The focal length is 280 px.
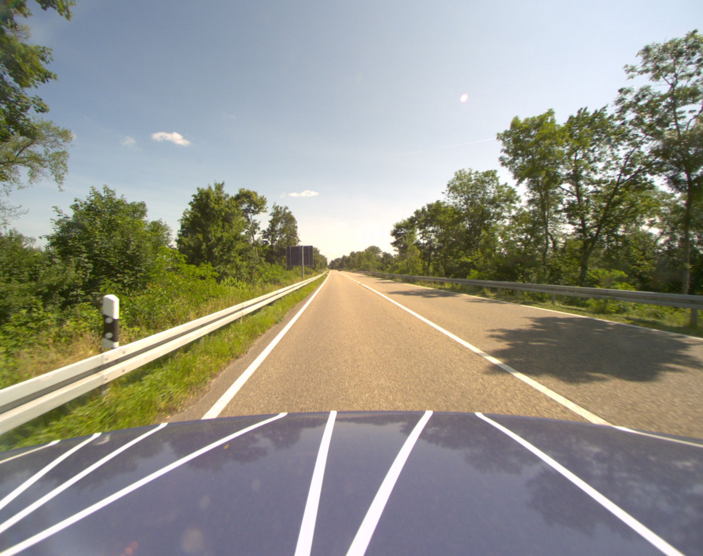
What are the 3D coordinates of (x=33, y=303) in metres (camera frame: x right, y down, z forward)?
(-8.47, 0.69, 6.99)

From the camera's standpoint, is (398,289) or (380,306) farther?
(398,289)

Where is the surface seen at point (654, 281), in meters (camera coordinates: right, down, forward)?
(27.52, 0.30, 27.68)

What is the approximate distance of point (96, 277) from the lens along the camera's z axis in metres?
9.84

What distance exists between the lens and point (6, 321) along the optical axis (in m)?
6.54

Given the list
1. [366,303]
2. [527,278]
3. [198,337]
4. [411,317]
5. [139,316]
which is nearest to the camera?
[198,337]

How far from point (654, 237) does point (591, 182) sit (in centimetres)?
1497

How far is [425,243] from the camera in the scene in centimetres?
4518

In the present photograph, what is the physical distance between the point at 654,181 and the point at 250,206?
4197 cm

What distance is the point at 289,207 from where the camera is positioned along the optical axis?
44.1 meters

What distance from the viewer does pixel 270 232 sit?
42.2 meters

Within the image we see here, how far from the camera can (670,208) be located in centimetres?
2601

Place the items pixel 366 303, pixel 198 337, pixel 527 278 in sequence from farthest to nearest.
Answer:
pixel 527 278 → pixel 366 303 → pixel 198 337

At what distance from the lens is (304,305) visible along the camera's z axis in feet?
42.6

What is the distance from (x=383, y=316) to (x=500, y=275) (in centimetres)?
1505

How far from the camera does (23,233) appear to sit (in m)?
32.2

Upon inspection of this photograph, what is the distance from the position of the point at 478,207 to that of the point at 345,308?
2720cm

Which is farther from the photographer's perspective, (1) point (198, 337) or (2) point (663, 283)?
(2) point (663, 283)

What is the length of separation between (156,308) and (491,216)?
30001 millimetres

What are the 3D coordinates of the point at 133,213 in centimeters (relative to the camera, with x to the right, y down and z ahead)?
(-1618, -478, 1979)

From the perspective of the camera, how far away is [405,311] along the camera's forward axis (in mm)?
10836

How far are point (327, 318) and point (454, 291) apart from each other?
35.3 feet

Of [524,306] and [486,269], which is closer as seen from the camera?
[524,306]
